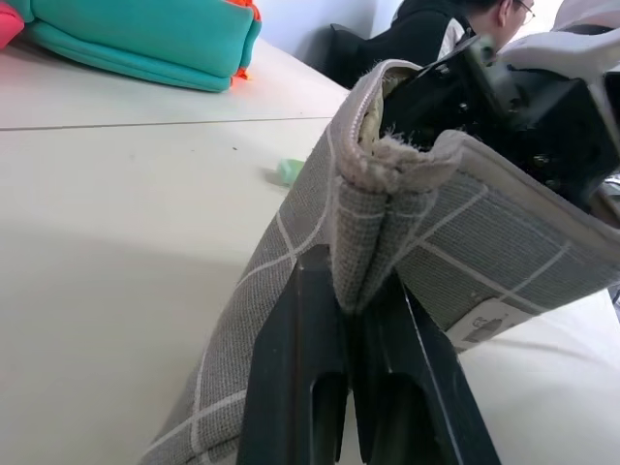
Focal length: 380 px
Relative to the camera, pixel (406, 88) sits at a depth of 12.3 cm.
From the viewpoint of this photo, pixel (299, 231) is 11.6 cm away.
As for pixel (546, 115) and pixel (380, 242), the farther away is pixel (546, 115).
In the real scene, pixel (546, 115) and pixel (539, 128) are separated by 0.4 cm, point to point.
The distance between the lens and pixel (300, 214) is 12.1 cm.
The depth of pixel (573, 191) is 11.9 cm.
